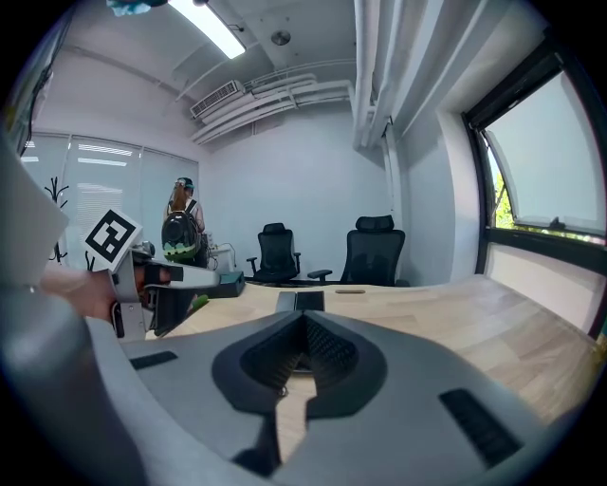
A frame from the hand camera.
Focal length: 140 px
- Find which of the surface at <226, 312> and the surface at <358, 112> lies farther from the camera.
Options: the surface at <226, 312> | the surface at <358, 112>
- the surface at <358, 112>
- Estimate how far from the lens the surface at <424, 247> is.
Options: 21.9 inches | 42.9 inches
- 42.9 inches
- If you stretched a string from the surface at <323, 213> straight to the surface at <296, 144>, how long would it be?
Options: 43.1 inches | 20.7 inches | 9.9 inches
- 43.1 inches
